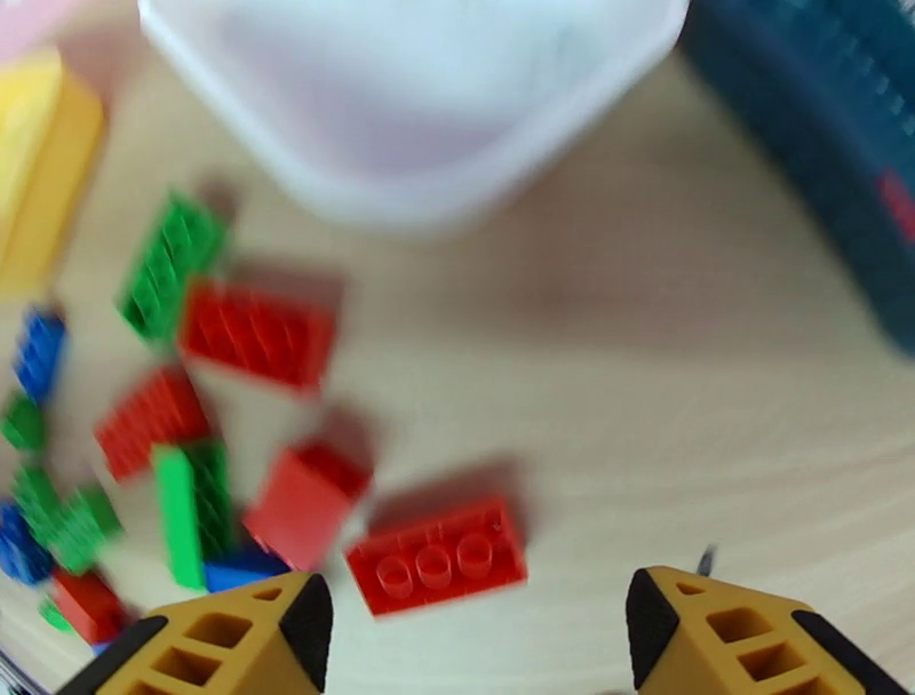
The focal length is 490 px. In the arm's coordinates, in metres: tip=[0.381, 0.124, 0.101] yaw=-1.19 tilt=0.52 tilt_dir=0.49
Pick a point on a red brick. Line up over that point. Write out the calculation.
Red brick: pixel (437, 557)
Going straight down, the gripper lands at: (493, 509)
Offset right in the image ≈ -0.021 m
Offset up in the image ≈ -0.020 m
Image right, in the arm's axes = (cos(yaw), sin(yaw)) = (cos(-1.19), sin(-1.19)) = (0.372, -0.928)
Image up, in the arm's axes = (-sin(yaw), cos(yaw)) = (0.928, 0.372)
Move = offset right × image right + offset up × image up = -0.021 × (0.372, -0.928) + (-0.020) × (0.928, 0.372) = (-0.026, 0.012) m
Target = tip + move = (0.381, 0.124) + (-0.026, 0.012) = (0.355, 0.136) m
Length of the move = √((-0.026)² + 0.012²) = 0.029 m
Lined up before moving (within 0.02 m)? 0.029 ≥ 0.02, so no
